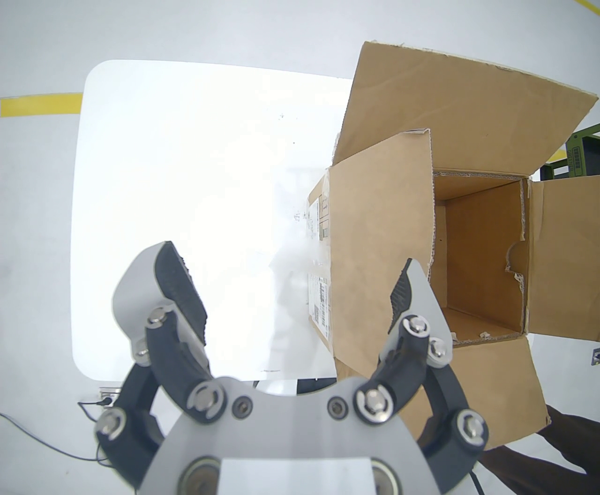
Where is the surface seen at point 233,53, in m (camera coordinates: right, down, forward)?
(-0.274, -0.918, 1.004)

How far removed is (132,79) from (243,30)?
0.956 metres

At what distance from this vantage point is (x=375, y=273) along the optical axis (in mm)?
201

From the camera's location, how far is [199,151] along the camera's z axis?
409 millimetres

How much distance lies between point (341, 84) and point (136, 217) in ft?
1.549

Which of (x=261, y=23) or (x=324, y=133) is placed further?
(x=261, y=23)

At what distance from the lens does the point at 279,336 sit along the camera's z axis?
0.426 meters

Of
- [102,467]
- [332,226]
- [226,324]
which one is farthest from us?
[102,467]

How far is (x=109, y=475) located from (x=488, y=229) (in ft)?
5.505

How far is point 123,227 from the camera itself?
39.2 cm

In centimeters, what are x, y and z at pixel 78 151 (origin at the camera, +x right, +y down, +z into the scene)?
(-39.0, -17.8, 38.1)

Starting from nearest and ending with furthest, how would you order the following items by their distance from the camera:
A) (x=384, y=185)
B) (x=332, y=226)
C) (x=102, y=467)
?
1. (x=384, y=185)
2. (x=332, y=226)
3. (x=102, y=467)

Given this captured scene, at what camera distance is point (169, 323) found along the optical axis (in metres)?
0.080

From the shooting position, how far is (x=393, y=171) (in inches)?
7.09

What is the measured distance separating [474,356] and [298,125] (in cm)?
47.0

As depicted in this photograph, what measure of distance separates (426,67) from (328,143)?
261 mm

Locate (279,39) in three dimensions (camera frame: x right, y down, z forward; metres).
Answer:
(-0.063, -1.015, 1.031)

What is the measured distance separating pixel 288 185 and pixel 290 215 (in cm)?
5.9

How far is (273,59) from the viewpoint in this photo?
103.0 cm

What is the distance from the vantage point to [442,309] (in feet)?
1.477

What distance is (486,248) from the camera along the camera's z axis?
375 mm

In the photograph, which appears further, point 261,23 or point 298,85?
point 261,23
